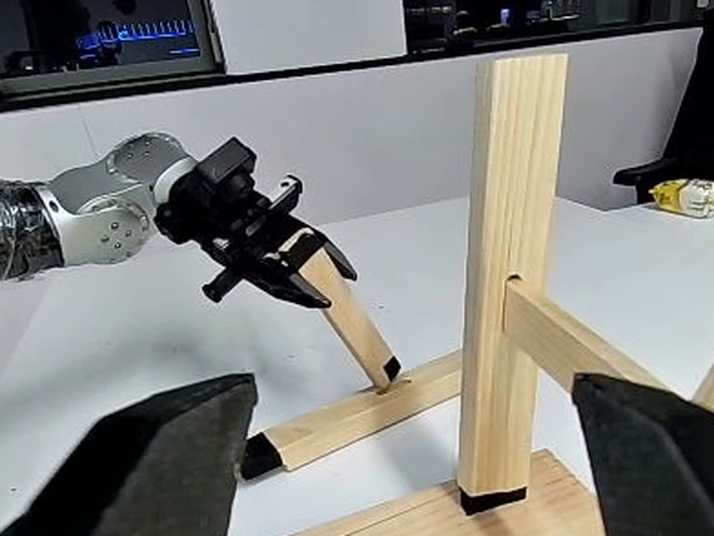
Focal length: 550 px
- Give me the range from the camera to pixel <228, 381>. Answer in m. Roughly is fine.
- about 0.10 meters
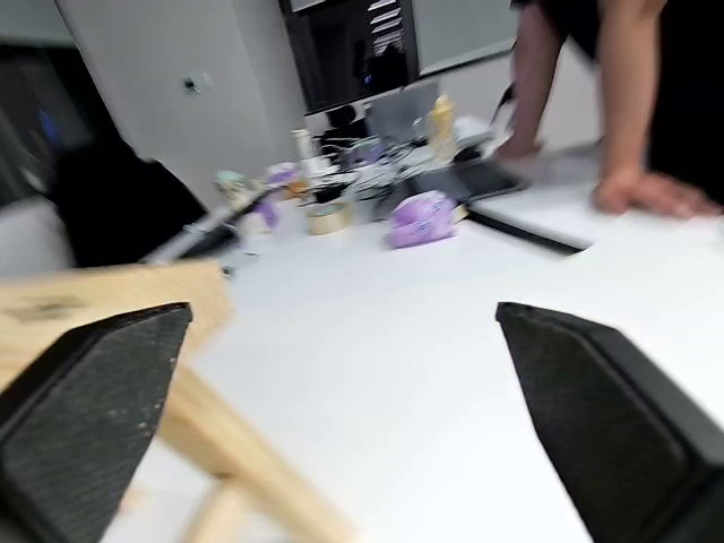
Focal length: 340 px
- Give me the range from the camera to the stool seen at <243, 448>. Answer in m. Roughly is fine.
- about 0.16 meters
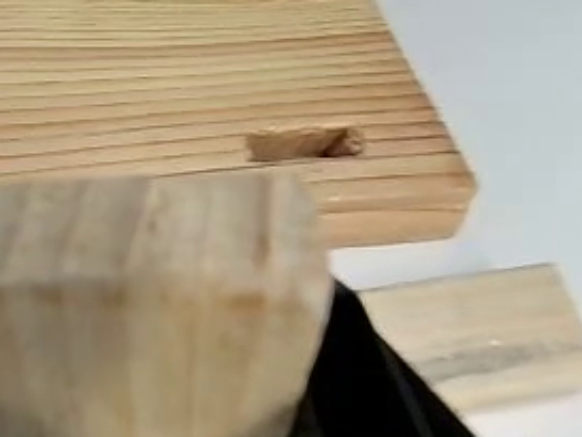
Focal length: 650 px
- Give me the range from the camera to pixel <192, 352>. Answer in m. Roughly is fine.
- about 0.06 meters
